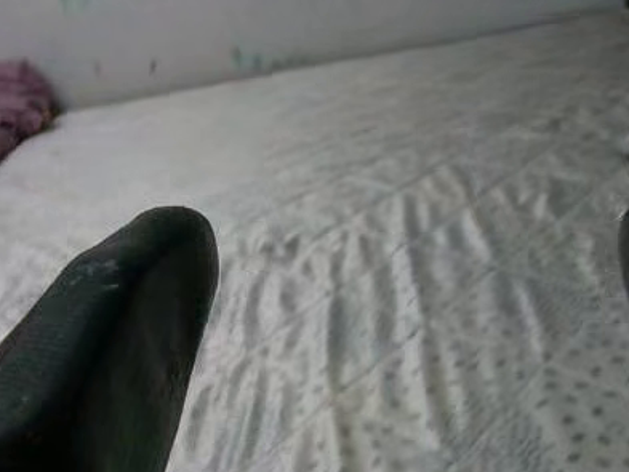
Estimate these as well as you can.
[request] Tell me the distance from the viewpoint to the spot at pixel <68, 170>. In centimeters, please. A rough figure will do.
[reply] Approximately 105 centimeters.
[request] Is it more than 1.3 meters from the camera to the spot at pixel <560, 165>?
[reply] no
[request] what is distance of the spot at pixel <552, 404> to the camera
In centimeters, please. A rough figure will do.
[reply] Depth: 40 centimeters.
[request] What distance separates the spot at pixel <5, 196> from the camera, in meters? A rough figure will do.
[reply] Roughly 1.01 meters from the viewpoint.
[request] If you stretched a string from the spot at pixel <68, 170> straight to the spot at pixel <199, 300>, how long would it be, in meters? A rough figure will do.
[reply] Close to 1.03 meters.
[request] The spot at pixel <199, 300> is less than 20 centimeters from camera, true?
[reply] yes
